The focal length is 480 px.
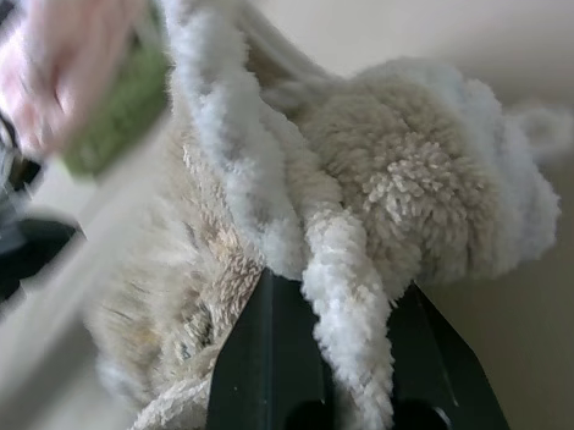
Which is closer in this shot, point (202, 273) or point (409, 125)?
point (409, 125)

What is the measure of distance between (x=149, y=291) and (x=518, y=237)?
92 mm

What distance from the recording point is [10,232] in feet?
0.635

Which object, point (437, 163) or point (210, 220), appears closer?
point (437, 163)

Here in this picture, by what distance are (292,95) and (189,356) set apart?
0.192 ft

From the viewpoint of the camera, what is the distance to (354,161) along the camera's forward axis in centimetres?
7.2

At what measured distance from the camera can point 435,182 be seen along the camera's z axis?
6.9 cm

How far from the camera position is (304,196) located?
68mm

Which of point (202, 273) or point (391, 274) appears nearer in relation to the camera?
point (391, 274)

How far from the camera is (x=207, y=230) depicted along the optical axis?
0.356 feet

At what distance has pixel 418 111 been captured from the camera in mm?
76

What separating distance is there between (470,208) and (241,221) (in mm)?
33

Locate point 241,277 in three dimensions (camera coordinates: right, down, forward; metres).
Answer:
(-0.009, 0.012, 0.093)

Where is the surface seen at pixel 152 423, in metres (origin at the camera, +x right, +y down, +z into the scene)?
(-0.022, 0.033, 0.077)

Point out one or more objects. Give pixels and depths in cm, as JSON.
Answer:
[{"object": "white edging", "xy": [343, 276], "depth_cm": 6.2}]

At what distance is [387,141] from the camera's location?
7.3 centimetres

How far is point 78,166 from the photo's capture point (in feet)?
1.331

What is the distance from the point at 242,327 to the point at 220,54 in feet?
0.128
